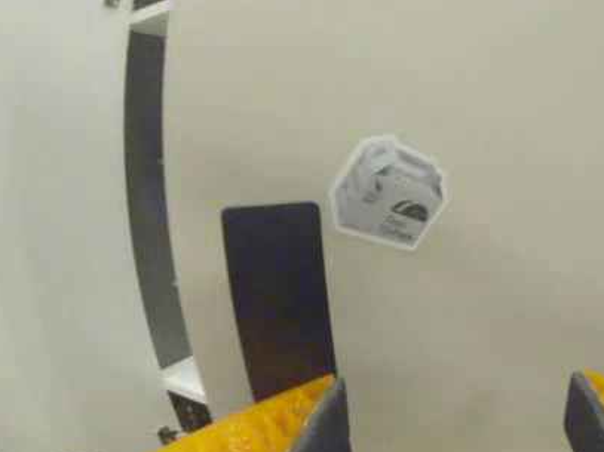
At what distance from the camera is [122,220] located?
19.26 inches

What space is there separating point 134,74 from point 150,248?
0.713 ft

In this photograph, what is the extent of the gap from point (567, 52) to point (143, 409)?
56.8 cm

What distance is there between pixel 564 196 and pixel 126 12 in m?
0.482

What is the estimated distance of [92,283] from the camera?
458mm

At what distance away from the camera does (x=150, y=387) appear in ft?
1.690

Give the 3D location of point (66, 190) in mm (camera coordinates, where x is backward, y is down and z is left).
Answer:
(-428, -34, 240)

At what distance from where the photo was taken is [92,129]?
44.9 cm

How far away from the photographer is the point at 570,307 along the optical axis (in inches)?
9.09

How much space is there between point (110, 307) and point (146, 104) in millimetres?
251

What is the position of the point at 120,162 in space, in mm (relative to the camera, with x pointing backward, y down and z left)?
(-483, -72, 201)

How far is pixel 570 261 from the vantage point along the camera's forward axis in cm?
22.6

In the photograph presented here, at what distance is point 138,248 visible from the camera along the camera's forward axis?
51.2 centimetres

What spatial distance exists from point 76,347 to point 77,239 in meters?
0.122

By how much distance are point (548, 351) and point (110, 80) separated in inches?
19.11

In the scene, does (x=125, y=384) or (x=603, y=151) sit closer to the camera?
(x=603, y=151)

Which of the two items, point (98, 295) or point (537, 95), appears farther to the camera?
point (98, 295)

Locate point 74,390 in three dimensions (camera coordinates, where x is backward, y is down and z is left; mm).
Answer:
(-427, 190, 251)

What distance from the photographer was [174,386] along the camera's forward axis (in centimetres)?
53.3

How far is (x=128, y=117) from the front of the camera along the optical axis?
48.6 centimetres

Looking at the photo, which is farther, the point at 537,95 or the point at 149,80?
the point at 149,80
